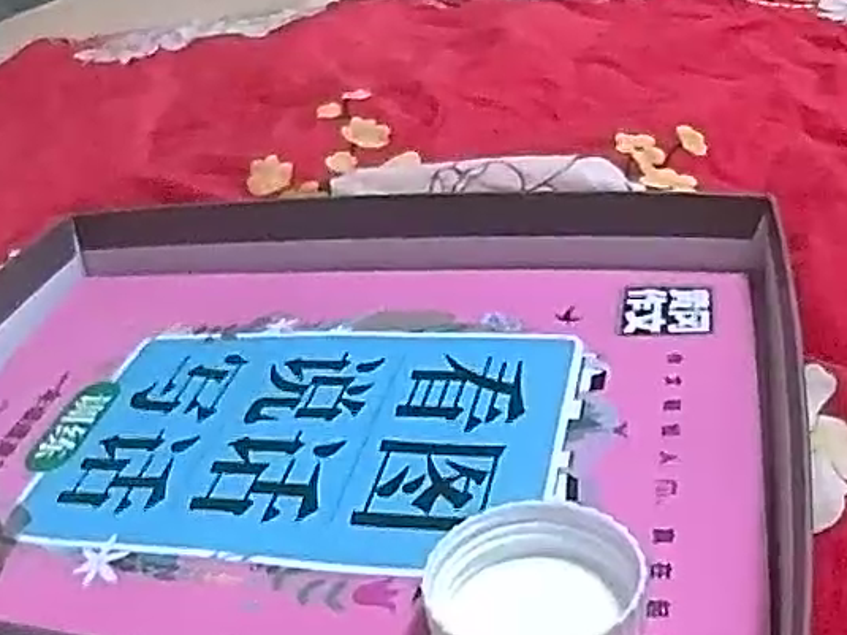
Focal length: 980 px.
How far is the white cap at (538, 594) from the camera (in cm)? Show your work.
Physical size ≈ 5.1 cm
Endpoints: (422, 587), (644, 601)
Apparent size = √((644 - 422)² + (601 - 587)²) = 222 px
Depth = focal length × physical size / apparent size = 980 × 5.1 / 222 = 22.5 cm
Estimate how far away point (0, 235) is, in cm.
43.9
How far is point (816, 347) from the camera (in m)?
0.32
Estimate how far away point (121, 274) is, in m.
0.40
